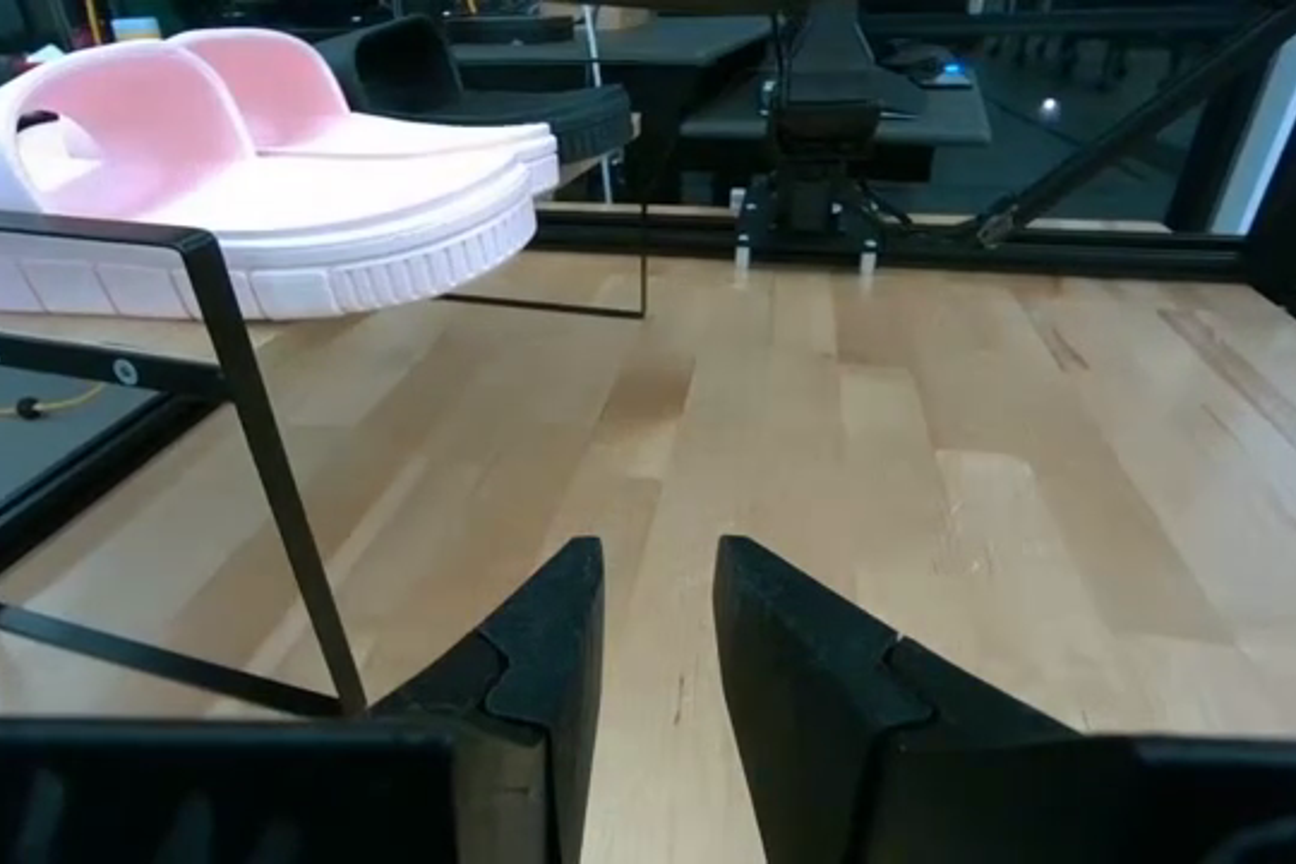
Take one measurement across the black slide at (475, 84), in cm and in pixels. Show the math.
Real size ≈ 15.7 cm
Edge pixels: (317, 44), (629, 123)
Size in pixels = √((629 − 317)² + (123 − 44)²) = 322 px
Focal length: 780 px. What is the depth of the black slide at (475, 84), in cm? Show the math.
Depth = focal length × real size ÷ size in pixels = 780 × 15.7 ÷ 322 = 38.0 cm
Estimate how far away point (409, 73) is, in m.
0.41
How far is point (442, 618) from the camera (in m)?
0.33
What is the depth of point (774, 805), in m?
0.08
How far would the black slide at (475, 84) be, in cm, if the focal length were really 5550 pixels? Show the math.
Depth = focal length × real size ÷ size in pixels = 5550 × 15.7 ÷ 322 = 270.6 cm
